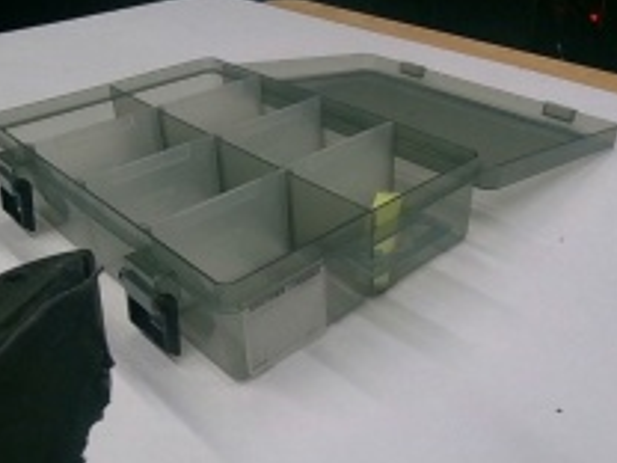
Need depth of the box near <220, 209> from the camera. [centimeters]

around 24.2 centimeters

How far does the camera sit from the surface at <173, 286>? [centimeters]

around 20.9 centimeters

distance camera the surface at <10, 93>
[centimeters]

around 46.5 centimeters

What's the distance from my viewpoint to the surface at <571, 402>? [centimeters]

around 20.2 centimeters

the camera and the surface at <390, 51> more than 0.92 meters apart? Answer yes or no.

no

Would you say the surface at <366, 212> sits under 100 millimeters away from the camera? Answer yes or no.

no

